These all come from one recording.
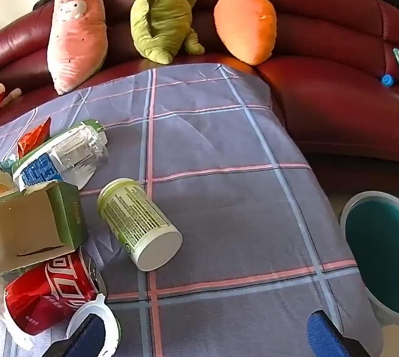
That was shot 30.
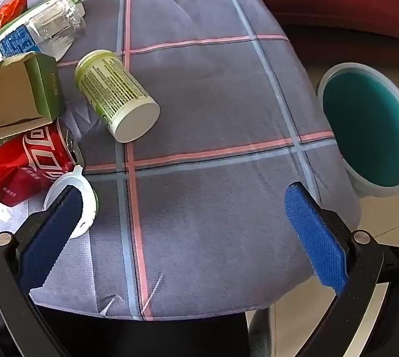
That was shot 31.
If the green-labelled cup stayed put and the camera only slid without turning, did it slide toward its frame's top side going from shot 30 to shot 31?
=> no
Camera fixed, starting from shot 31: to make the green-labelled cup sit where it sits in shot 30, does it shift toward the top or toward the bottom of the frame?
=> toward the bottom
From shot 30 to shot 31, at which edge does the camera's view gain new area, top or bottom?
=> bottom
